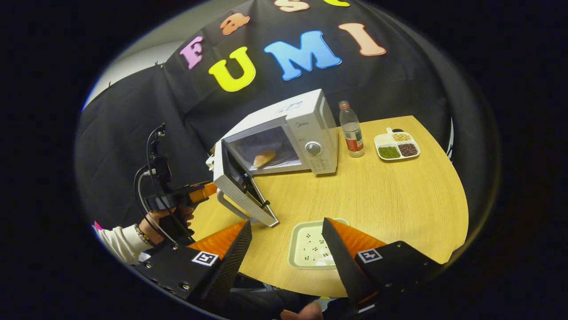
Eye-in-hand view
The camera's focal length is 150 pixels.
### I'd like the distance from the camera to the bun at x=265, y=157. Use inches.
24.0 inches

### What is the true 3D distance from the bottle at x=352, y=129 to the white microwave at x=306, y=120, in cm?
16.7 centimeters

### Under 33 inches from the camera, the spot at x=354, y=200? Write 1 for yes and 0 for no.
1

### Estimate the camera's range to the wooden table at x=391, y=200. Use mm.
291 millimeters

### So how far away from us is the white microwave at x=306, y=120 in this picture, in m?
0.358 meters

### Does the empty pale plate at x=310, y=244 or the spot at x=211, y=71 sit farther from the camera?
the spot at x=211, y=71

